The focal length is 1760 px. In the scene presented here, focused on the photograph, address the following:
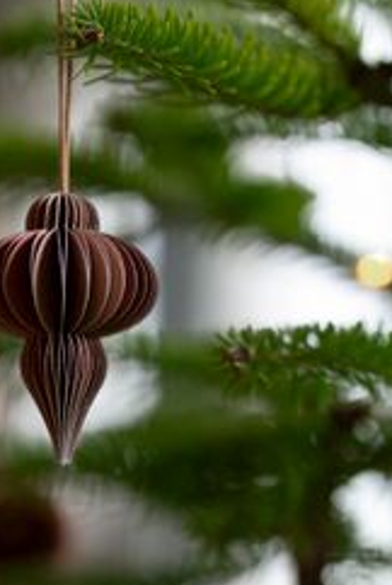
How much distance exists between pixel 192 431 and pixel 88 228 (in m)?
0.20

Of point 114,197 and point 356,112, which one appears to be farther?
point 114,197

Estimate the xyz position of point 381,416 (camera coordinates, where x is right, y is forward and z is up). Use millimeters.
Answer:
(55, 527, -37)

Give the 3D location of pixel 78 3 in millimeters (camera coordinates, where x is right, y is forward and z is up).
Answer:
(-25, 378, 61)

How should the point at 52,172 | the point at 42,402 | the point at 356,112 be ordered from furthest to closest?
the point at 52,172 → the point at 356,112 → the point at 42,402

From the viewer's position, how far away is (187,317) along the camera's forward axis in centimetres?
180

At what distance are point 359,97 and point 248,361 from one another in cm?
8

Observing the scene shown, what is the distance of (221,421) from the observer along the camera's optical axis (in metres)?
0.59

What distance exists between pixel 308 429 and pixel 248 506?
0.11 ft

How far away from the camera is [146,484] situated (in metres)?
0.56

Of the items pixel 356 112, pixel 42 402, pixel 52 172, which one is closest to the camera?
pixel 42 402

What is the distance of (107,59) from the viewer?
15.6 inches

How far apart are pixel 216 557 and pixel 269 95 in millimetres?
197

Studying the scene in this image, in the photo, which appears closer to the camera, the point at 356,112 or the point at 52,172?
the point at 356,112

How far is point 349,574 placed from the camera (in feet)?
1.80

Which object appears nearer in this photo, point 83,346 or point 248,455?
point 83,346

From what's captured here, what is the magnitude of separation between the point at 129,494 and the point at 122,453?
0.03m

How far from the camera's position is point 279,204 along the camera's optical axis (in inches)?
22.8

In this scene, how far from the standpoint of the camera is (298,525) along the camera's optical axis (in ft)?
1.70

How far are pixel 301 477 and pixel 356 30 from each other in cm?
13

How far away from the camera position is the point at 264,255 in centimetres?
60

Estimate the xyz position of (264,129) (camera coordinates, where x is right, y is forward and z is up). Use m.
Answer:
(0.02, 0.53, 0.05)

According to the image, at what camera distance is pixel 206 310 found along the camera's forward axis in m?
1.78
